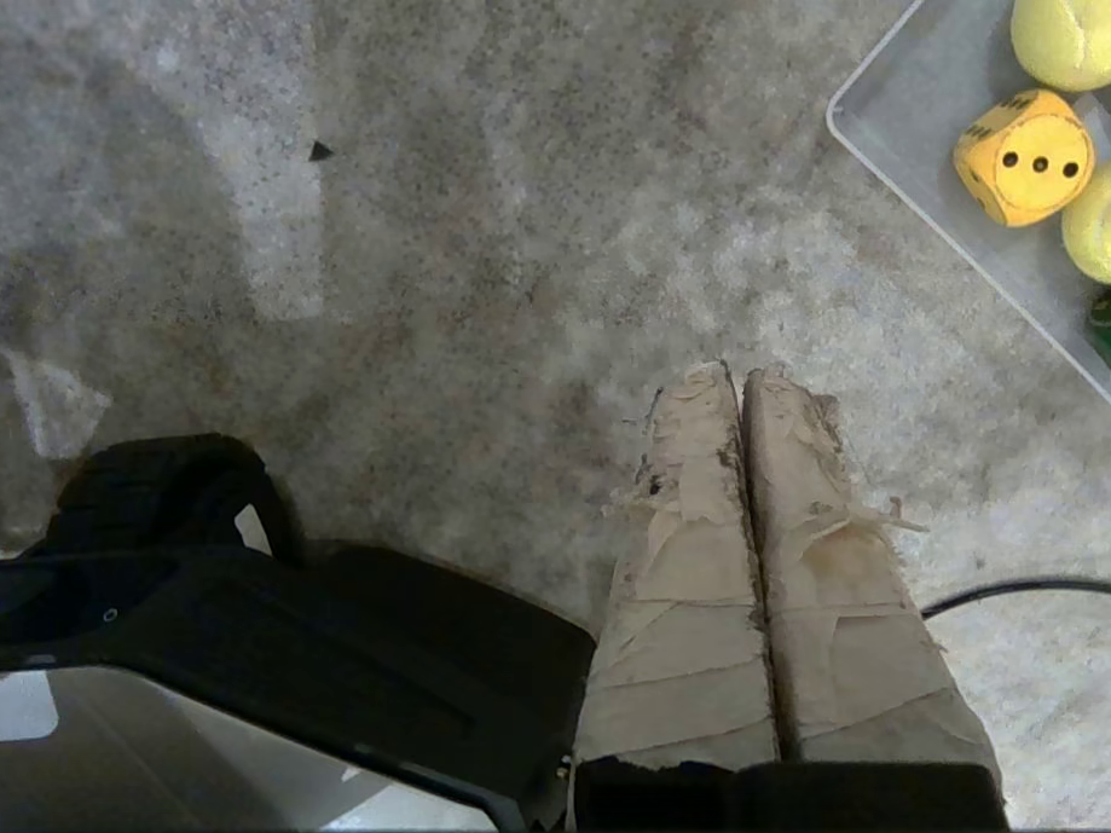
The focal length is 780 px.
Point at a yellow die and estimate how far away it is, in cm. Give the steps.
Location: (1024, 155)
Edges: (990, 110), (1062, 206)
Size in pixels = sqrt((1062 - 990)^2 + (206 - 110)^2) = 120 px
Physical size ≈ 5.9 cm
Depth = focal length * physical size / size in pixels = 780 * 5.9 / 120 = 38.4 cm
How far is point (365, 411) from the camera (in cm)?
49.1
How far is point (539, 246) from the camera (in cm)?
44.5
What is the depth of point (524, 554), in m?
0.529
